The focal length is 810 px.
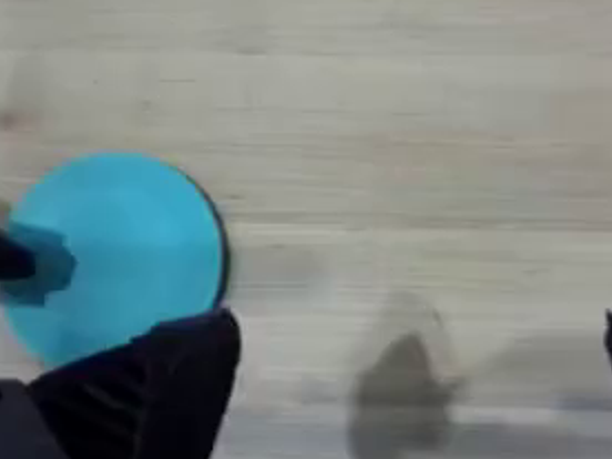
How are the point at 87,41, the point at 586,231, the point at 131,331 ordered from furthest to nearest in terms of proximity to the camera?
the point at 87,41 → the point at 131,331 → the point at 586,231

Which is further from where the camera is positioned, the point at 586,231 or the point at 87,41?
the point at 87,41

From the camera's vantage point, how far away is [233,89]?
1.434 feet

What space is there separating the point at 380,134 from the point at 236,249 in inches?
3.71

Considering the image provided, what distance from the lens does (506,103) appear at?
1.341 feet

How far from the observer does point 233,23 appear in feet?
1.46

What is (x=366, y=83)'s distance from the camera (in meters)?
0.42

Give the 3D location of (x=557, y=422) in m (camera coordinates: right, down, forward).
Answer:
(0.121, 0.093, 0.376)

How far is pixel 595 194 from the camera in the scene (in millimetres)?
392

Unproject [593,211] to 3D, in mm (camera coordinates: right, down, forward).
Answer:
(143, -9, 390)

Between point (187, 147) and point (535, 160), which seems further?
point (187, 147)

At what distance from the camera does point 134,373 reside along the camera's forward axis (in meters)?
0.17

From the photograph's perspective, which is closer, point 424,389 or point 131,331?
point 424,389

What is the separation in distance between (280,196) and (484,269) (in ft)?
0.36

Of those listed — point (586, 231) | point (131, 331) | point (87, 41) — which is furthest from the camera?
point (87, 41)

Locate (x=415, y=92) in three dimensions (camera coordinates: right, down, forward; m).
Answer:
(0.057, -0.071, 0.419)

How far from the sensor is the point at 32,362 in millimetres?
431

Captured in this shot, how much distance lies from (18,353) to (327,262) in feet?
0.54

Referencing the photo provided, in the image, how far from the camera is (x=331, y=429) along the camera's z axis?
0.40 meters

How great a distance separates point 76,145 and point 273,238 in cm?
11.7

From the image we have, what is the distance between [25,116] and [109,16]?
0.227ft

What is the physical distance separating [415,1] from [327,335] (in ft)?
0.59

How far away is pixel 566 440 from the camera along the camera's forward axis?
373 millimetres
